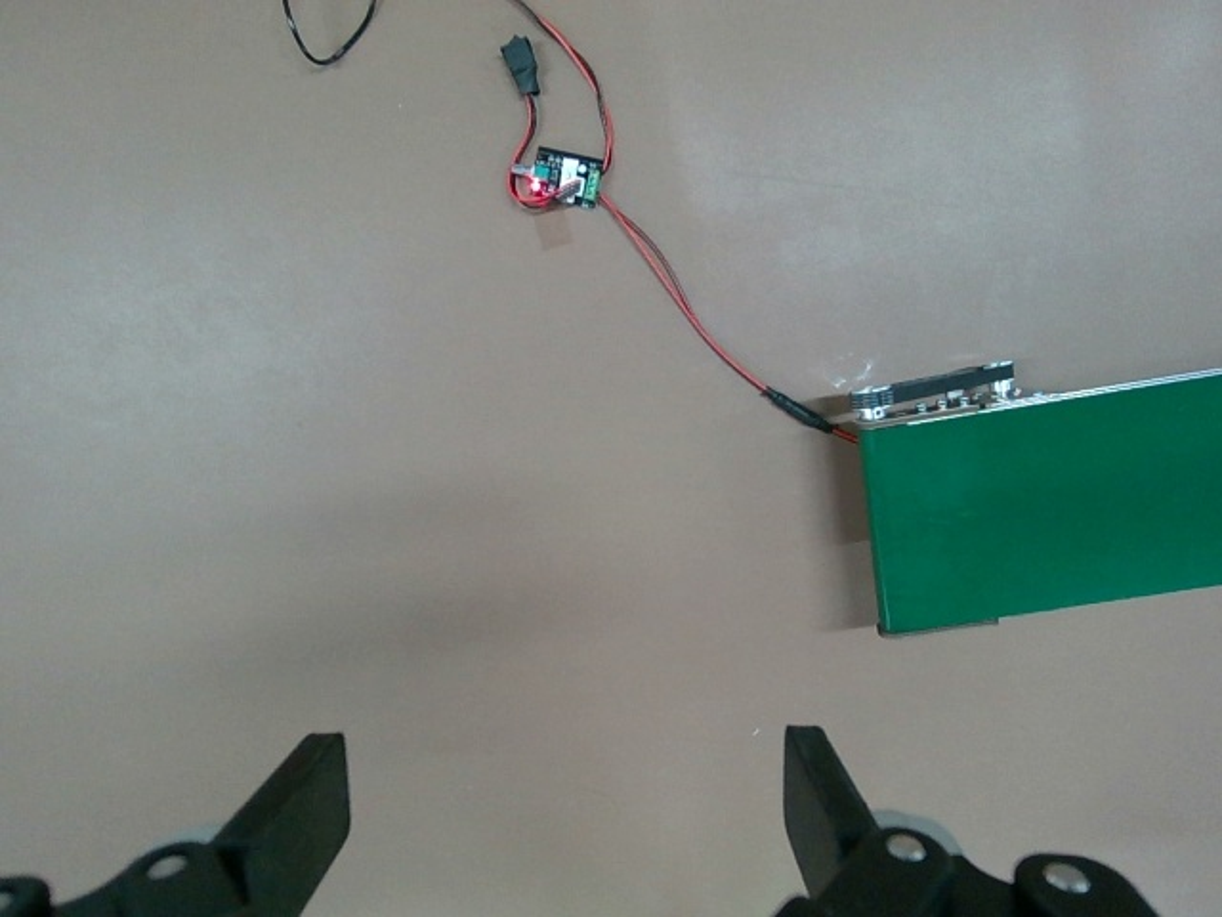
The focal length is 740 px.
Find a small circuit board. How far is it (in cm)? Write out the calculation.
Location: (558, 170)
Edge pixels: (532, 169), (597, 185)
Size in pixels = √((597 - 532)² + (185 - 169)²) = 67 px
Actual size ≈ 4.8 cm
Distance = focal length · actual size / size in pixels = 740 · 4.8 / 67 = 53.0 cm
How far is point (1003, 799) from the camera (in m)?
0.620
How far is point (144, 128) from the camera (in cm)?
54.6
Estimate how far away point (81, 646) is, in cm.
62.3
